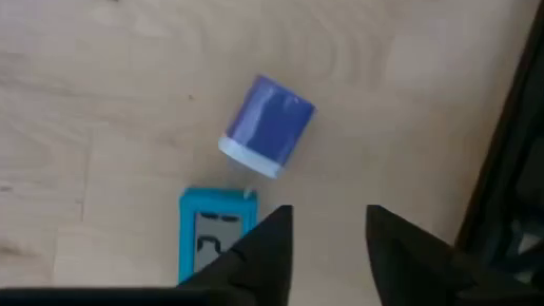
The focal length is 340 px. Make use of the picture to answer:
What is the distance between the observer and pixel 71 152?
0.170 metres

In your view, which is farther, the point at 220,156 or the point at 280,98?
the point at 220,156

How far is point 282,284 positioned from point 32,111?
15.1 cm

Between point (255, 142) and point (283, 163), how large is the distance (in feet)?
0.052

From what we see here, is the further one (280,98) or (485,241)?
(485,241)

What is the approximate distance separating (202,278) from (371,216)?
55mm

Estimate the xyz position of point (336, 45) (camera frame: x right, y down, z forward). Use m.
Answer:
(0.031, -0.051, 0.163)

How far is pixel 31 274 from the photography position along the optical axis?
18.1 centimetres

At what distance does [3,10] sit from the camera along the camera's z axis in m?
0.157

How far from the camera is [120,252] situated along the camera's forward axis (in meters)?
0.180

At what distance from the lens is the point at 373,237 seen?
0.094m

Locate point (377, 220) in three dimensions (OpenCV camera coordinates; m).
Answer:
(0.029, 0.018, 0.091)

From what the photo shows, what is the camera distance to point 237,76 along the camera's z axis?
0.165m

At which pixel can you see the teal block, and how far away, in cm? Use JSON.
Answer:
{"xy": [212, 233], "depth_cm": 16.6}

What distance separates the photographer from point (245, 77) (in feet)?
0.540

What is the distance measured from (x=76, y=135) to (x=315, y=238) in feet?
0.423

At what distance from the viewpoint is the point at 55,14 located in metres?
0.158

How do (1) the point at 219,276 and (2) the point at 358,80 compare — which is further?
(2) the point at 358,80
